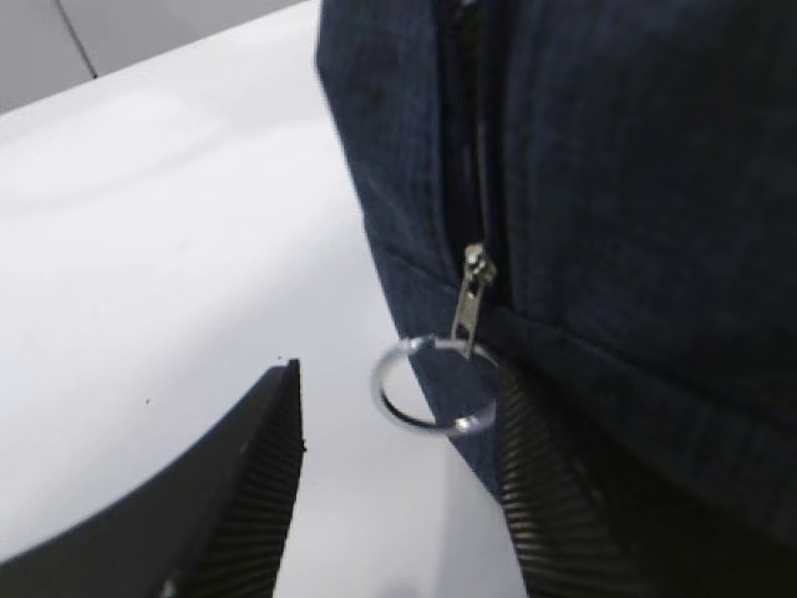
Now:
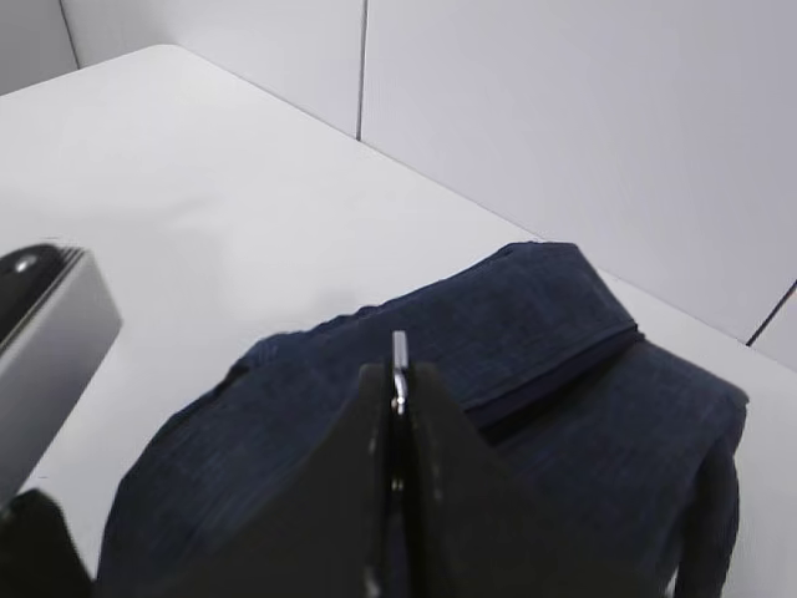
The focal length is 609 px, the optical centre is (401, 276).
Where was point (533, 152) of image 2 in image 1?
out of view
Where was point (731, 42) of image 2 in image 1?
out of view
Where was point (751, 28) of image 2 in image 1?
out of view
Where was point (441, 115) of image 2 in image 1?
out of view
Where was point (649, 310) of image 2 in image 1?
out of view
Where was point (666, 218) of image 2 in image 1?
out of view
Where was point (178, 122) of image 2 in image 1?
out of view
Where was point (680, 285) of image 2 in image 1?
out of view
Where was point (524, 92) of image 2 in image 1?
out of view
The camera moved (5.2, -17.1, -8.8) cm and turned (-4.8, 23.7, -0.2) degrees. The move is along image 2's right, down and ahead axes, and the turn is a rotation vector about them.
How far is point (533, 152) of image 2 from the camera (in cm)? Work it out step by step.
Same point in image 1: out of view, so can't triangulate
Depth ≈ 51.3 cm
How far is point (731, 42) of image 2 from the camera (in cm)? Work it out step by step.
Same point in image 1: out of view, so can't triangulate
Depth ≈ 38.1 cm
